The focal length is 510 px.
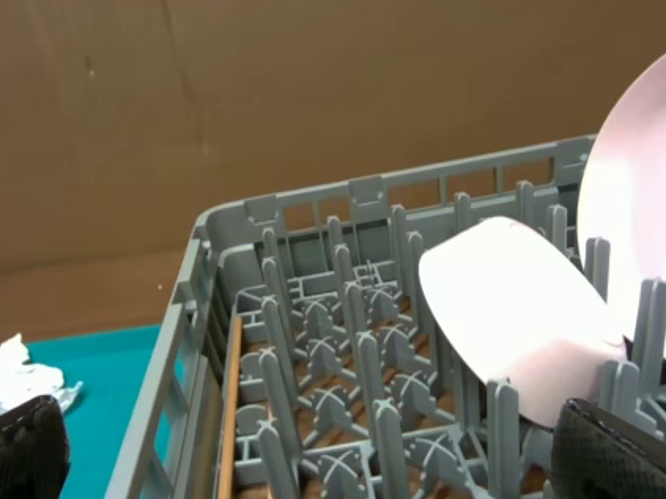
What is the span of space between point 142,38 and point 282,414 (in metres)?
0.437

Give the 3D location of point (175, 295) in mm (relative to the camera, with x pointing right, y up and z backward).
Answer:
(-99, -29, -317)

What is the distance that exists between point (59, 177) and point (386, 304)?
1.433ft

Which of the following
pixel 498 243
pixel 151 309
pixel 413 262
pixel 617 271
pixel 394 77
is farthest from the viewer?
pixel 394 77

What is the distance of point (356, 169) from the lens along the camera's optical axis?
59.9 cm

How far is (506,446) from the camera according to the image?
9.04 inches

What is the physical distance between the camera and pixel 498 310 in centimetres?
24.7

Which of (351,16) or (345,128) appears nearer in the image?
(351,16)

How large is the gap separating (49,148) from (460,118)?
1.565 ft

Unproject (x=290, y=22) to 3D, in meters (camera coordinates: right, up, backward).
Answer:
(-0.045, 0.237, -0.525)

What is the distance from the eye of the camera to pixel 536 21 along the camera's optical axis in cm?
53.3

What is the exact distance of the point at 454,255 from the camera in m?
0.277

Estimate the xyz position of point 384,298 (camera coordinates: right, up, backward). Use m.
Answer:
(0.041, -0.038, -0.409)

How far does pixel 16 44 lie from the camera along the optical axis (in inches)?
20.71

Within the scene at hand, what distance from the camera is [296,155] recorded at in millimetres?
591

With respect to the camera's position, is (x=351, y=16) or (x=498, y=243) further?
(x=351, y=16)

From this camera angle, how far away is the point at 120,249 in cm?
64.0

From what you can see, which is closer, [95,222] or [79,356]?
[79,356]

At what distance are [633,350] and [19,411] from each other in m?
0.307

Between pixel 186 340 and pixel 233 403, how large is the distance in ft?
0.204

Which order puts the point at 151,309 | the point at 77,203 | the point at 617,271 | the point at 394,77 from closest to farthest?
the point at 617,271 → the point at 151,309 → the point at 394,77 → the point at 77,203

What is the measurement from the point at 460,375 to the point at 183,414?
0.491 feet

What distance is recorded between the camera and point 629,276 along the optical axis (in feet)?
1.114
